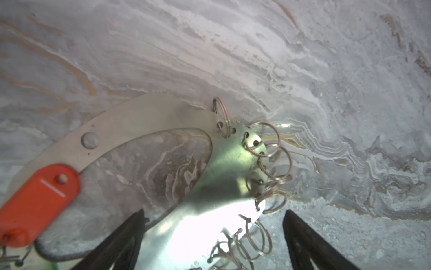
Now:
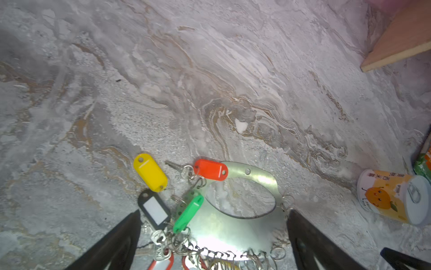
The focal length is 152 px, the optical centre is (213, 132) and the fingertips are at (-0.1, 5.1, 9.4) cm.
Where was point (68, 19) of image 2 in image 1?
out of view
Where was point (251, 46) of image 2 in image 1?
out of view
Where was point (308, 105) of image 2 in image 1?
[375, 97]
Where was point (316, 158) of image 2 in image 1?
[385, 192]
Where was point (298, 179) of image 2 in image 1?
[352, 236]
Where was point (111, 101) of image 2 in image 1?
out of view
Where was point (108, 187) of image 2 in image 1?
out of view
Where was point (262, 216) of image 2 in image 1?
out of view
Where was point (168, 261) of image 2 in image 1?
out of view
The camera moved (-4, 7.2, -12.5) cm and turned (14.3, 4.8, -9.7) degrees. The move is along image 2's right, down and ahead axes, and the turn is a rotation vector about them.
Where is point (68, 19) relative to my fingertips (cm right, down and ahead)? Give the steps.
Match in image 1: out of view, so can't triangulate
Depth by eye ≈ 16.9 cm
Right of the camera ≈ -16.3 cm
Down from the camera ≈ -11.8 cm
From the fingertips = (right, down, depth) - fingertips = (-16.3, -11.8, 16.9) - (-0.1, 5.1, 9.4) = (-16.2, -16.9, 7.5) cm
Between the fingers? no
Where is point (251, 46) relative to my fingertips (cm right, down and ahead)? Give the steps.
Match in image 1: out of view, so can't triangulate
Depth by eye ≈ 23.5 cm
Right of the camera ≈ 5.8 cm
Down from the camera ≈ -12.4 cm
From the fingertips = (right, down, depth) - fingertips = (5.8, -12.4, 23.5) - (-0.1, 5.1, 9.4) = (5.9, -17.5, 14.1) cm
Between the fingers? no
